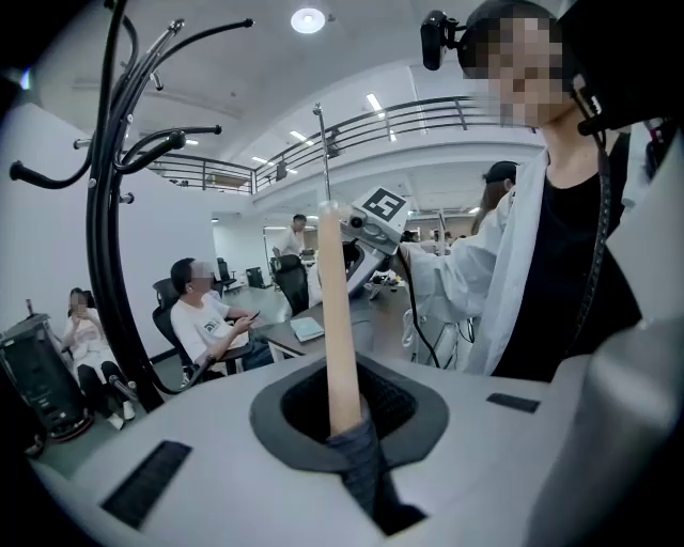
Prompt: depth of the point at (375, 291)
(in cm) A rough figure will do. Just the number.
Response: 147

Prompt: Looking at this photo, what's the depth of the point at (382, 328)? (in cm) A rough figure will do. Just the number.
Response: 88

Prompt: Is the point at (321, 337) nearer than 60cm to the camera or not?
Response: No.

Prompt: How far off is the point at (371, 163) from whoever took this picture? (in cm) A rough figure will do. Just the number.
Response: 250

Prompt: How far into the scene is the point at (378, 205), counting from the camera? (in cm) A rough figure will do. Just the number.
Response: 24

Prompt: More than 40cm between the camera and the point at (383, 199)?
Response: No.

